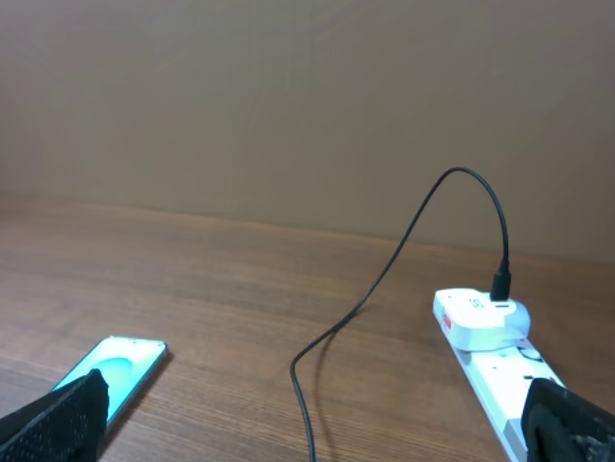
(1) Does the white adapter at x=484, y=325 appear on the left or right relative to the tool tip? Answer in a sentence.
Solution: Horizontally, the white adapter at x=484, y=325 is offset from the gripper to the right.
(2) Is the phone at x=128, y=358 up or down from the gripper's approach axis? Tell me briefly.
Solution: Move the gripper down.
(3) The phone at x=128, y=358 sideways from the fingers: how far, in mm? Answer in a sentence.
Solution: Compared with the fingertips, the phone at x=128, y=358 sits off to the side by 165 mm to the left.
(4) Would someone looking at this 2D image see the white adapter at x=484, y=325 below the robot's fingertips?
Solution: No.
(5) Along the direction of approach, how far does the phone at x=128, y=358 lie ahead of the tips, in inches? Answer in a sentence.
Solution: Ignoring sideways offset, the phone at x=128, y=358 is ahead of the fingertips along the tool axis by 8.9 in.
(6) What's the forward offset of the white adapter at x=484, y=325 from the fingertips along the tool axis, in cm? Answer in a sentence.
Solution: Along where the gripper points, the separation between its tips and the white adapter at x=484, y=325 is 22.2 cm.
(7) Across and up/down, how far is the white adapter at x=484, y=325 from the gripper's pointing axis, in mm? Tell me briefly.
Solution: Shift 137 mm to the right and 140 mm down.
